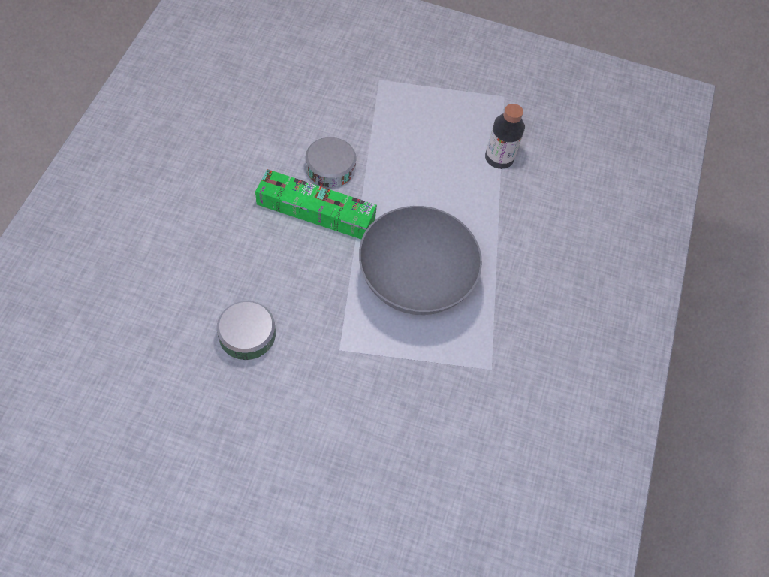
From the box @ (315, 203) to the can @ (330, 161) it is 0.09 metres.
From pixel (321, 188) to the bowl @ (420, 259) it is 0.20 metres.
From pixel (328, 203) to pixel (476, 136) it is 0.32 metres.
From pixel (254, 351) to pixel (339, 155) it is 0.38 metres.
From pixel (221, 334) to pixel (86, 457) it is 0.25 metres.
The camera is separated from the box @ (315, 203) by 1.33 metres.
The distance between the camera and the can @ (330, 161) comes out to 1.38 metres.
